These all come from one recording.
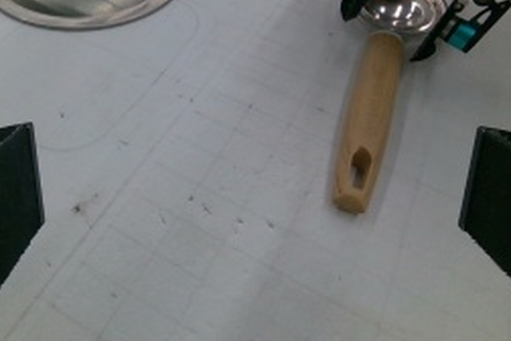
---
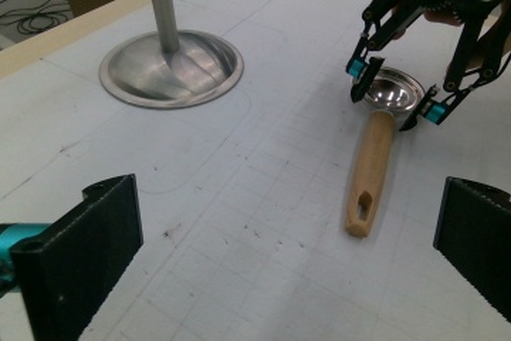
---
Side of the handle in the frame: right.
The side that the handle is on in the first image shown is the right.
